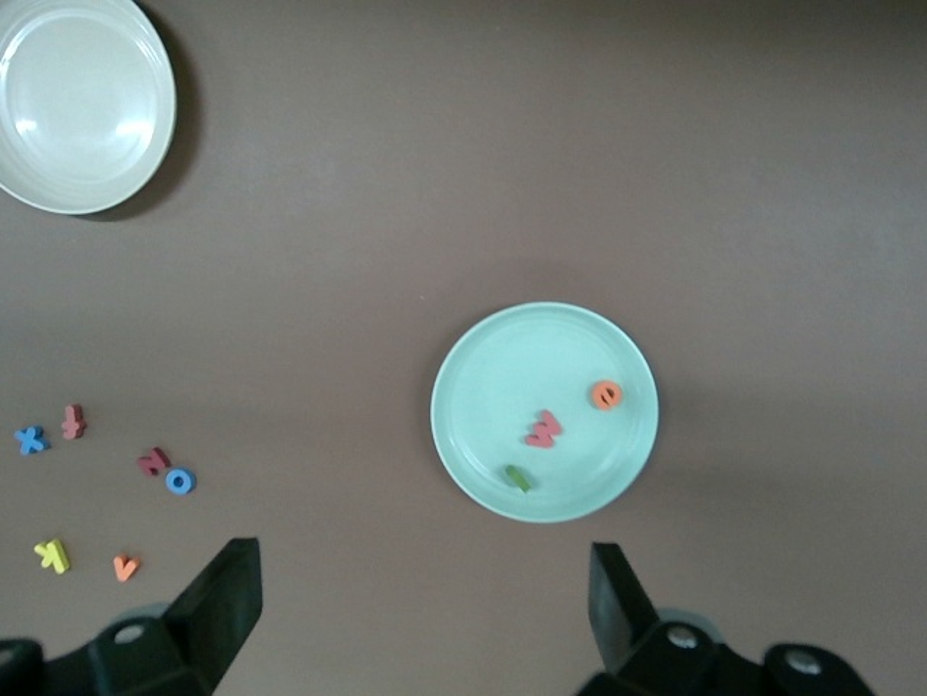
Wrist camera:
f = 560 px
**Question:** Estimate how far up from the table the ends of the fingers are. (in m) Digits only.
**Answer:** 0.354

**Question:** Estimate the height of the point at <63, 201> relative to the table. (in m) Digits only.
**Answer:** 0.016

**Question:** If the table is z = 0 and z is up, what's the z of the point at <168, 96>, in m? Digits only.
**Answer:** 0.019

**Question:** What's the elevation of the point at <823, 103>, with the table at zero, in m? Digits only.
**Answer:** 0.000

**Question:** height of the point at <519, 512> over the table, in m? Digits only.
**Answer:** 0.020

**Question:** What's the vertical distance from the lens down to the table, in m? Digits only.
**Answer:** 0.506

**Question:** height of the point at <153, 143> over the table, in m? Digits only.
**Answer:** 0.016

